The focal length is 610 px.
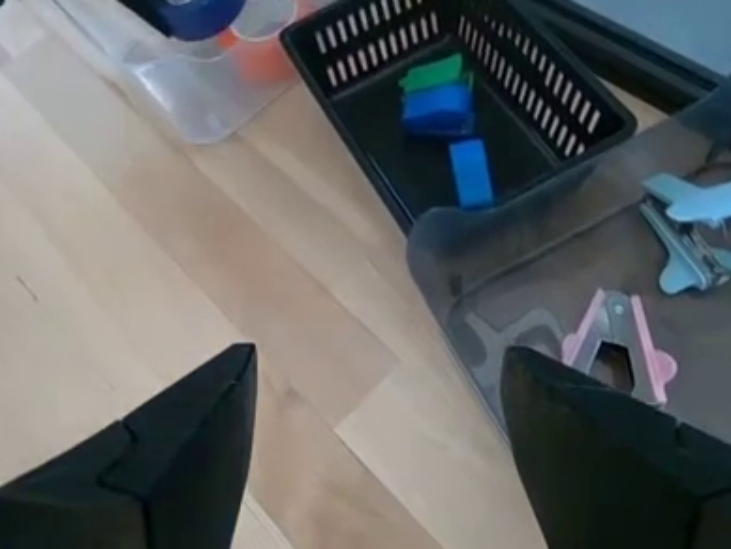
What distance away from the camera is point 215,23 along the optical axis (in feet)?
1.186

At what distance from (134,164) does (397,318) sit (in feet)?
0.644

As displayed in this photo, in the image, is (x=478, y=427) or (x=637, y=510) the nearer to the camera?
(x=637, y=510)

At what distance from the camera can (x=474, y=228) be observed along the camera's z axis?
0.261m

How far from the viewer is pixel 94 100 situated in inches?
15.87

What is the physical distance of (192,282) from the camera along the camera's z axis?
334mm

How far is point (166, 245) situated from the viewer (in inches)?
13.64

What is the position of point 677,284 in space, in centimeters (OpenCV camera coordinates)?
(14.3, 0.5, 28.8)

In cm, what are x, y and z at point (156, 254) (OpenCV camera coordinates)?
(-12.0, -1.1, 34.5)

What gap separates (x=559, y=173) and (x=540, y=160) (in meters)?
0.068

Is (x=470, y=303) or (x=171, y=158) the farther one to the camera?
(x=171, y=158)

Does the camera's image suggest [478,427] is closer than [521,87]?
Yes

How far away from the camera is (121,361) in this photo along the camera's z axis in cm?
32.0

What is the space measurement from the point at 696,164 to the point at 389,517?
0.221m

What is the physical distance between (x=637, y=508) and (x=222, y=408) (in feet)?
0.168

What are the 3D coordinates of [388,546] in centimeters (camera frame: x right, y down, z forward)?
(0.9, 11.7, 26.5)

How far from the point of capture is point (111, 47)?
42.2cm

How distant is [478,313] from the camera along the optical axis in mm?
301

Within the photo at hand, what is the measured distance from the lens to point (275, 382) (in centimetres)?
30.3

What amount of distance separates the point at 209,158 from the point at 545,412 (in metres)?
0.315

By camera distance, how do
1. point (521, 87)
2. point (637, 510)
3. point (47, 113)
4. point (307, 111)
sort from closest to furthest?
point (637, 510) < point (521, 87) < point (307, 111) < point (47, 113)

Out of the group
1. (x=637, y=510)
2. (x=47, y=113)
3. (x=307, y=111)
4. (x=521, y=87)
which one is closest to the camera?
(x=637, y=510)

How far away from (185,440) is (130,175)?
338mm
